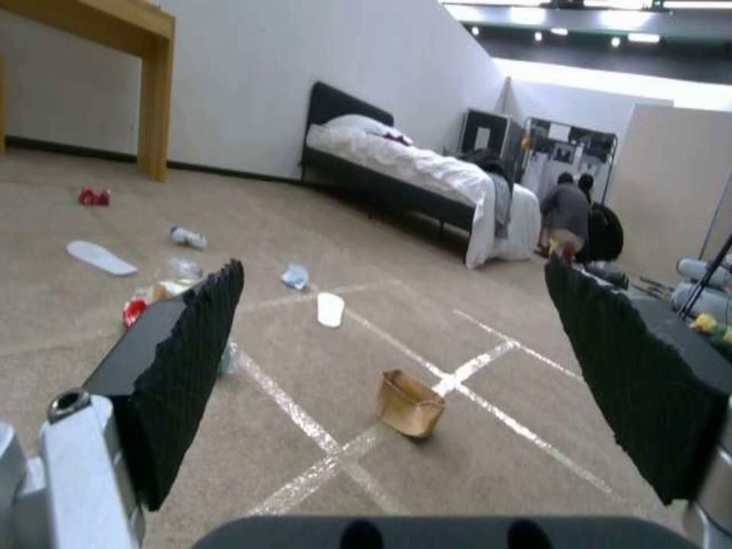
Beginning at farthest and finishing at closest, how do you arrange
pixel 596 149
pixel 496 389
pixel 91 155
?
pixel 596 149 > pixel 91 155 > pixel 496 389

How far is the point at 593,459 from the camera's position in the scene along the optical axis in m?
1.045

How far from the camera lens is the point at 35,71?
2231mm

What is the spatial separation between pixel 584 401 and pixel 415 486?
905 millimetres

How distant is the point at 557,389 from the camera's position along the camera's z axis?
138.3 centimetres

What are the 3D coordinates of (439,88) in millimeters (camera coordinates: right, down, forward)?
(1128, -2156, 5768)

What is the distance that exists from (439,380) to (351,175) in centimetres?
258.7

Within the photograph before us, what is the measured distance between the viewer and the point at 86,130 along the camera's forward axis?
2.480m

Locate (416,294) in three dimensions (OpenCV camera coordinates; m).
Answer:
(0.252, 0.081, 1.883)

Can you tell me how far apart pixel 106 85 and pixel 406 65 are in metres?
3.538

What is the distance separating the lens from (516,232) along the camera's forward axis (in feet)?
10.914

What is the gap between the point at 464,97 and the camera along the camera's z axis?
6.477 m

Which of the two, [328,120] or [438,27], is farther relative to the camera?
[438,27]

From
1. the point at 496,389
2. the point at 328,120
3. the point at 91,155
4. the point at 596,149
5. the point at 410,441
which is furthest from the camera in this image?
the point at 596,149

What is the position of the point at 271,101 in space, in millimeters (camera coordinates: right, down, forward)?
(-902, -1220, 3510)

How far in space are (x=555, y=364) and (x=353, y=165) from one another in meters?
2.409

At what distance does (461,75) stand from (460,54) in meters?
0.267

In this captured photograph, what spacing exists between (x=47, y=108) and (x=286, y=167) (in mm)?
1905

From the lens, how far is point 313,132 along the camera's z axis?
387.7 centimetres

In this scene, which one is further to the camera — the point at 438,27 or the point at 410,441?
the point at 438,27

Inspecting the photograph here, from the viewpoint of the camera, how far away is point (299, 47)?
3.614m

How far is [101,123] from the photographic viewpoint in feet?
8.316

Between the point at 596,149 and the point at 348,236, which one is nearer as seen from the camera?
the point at 348,236
